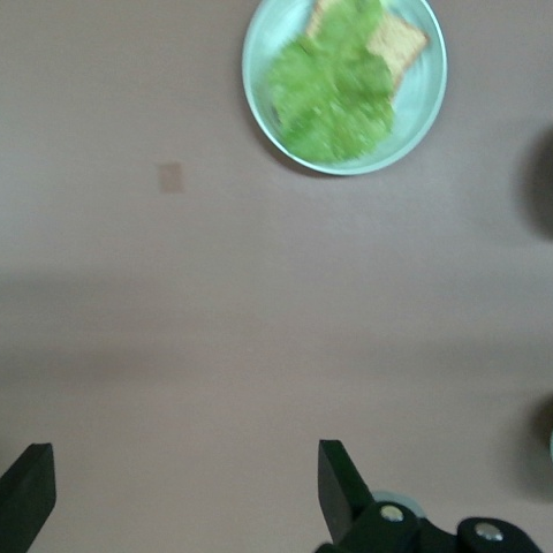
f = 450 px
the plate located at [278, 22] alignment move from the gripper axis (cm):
right by 7.0, then up by 29.1
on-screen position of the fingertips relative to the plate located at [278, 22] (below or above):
below
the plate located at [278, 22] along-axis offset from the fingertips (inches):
11.7
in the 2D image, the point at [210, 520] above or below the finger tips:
below
